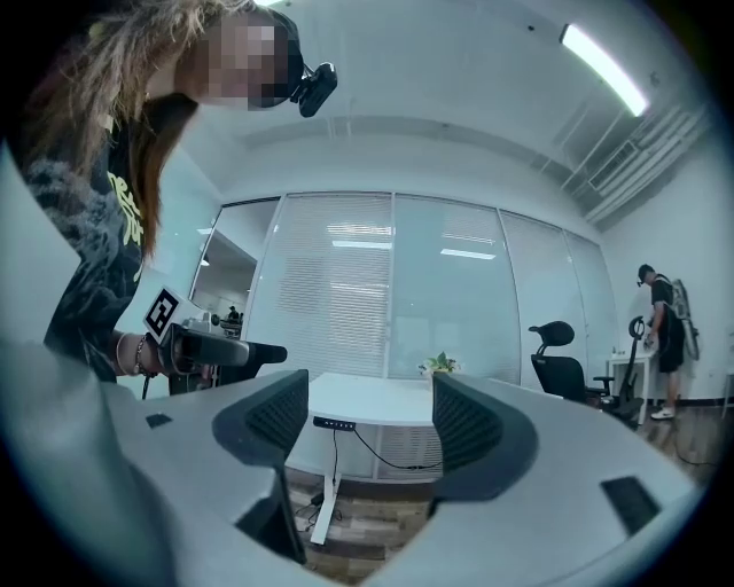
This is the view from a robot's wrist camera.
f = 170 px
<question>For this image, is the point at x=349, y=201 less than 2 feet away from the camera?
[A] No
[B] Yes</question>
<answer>A</answer>
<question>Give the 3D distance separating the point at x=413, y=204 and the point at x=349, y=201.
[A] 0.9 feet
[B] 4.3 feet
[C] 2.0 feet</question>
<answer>C</answer>
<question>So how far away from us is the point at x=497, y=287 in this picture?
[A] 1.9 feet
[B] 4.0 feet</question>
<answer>B</answer>
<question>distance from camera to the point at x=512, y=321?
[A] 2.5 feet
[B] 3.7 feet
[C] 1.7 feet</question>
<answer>B</answer>
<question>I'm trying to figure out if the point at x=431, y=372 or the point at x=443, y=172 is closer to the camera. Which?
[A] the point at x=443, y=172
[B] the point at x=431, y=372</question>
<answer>B</answer>
